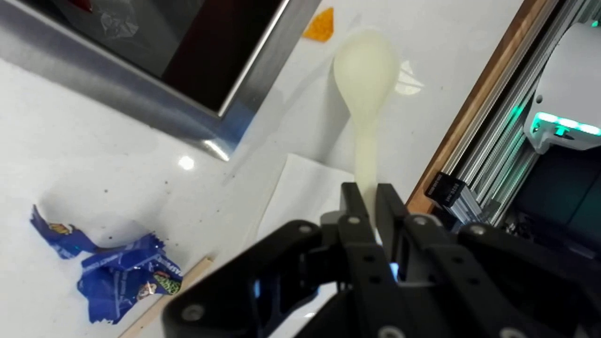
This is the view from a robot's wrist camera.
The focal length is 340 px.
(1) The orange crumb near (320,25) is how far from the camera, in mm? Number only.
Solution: 179
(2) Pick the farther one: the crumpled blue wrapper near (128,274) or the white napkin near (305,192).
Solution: white napkin
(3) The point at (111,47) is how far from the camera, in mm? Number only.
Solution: 124
